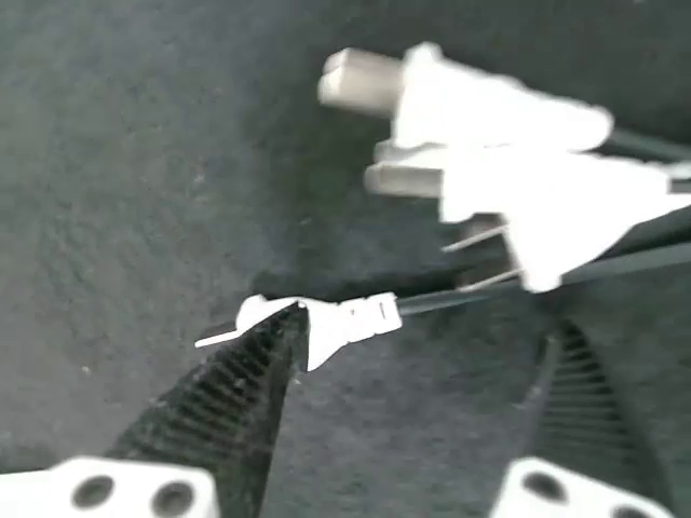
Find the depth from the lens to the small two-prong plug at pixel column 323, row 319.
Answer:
Approx. 125mm.
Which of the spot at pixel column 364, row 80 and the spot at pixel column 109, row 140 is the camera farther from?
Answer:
The spot at pixel column 109, row 140.
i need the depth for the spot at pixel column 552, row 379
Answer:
Approx. 99mm.
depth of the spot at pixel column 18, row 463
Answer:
Approx. 187mm.
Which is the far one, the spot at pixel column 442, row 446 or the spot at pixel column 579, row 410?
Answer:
The spot at pixel column 442, row 446.
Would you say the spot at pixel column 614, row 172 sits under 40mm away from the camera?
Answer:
No.
